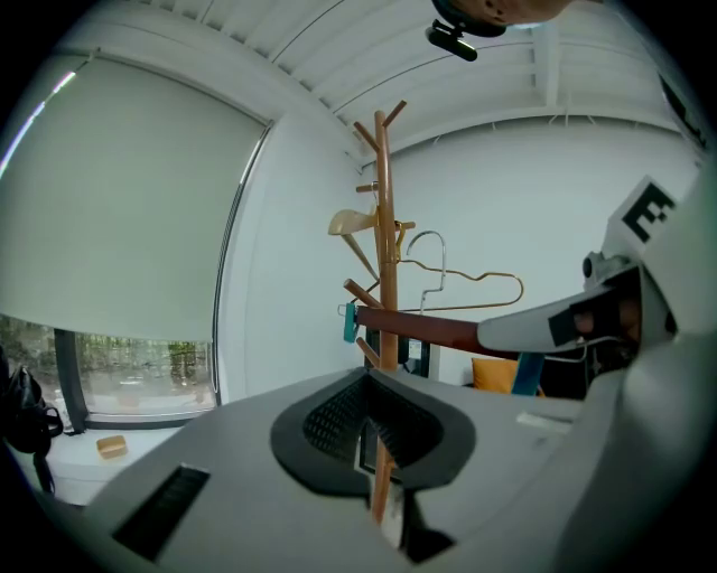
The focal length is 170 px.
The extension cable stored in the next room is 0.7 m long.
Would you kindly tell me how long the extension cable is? It is 0.7 m long.
How far away from the viewer does the coat stand near x=384, y=225 sit? Roughly is fine. Its depth is about 32 cm.
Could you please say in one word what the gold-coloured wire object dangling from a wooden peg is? Hanger
Tell which is farther away: pixel x=312, y=321 or pixel x=436, y=224. That's pixel x=436, y=224.
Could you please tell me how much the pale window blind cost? Sorry, I can't tell.
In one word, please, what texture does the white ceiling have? Ribbed
